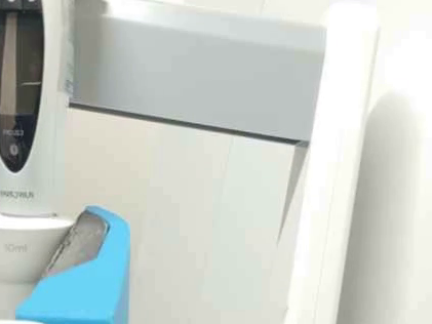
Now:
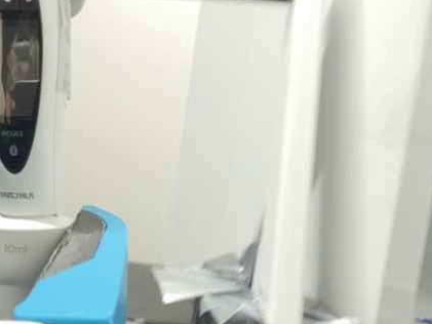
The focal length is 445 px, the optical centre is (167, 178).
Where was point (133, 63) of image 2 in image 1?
hidden
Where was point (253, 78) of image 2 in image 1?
[239, 178]
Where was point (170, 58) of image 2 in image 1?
hidden
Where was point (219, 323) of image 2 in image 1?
out of view
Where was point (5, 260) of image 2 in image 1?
moved
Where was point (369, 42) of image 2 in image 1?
[420, 228]
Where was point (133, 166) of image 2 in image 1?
[105, 173]
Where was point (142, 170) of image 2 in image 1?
[114, 178]
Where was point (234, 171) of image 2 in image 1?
[207, 293]
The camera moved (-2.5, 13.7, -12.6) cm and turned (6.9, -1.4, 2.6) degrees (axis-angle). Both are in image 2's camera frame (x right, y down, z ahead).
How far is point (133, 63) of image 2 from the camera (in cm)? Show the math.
Same point in image 1: hidden, so can't triangulate
Depth by eye ≈ 105.8 cm
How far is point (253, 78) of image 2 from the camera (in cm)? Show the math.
Same point in image 1: (239, 178)
Lens distortion: small
Without the rotation = (239, 178) rotated by (-6.9, 1.4, -2.6) degrees = (252, 228)
Disparity in y = 228 − 78 = 150 px
Pixels from centre = 228 − 178 = 50 px
Depth = (focal length × move down − pixels from centre × move ahead) ÷ disparity = (445 × 13.7 − 50 × (-12.6)) ÷ 150 = (6096.5 − (-630)) ÷ 150 = 6726.5 ÷ 150 = 44.8 cm
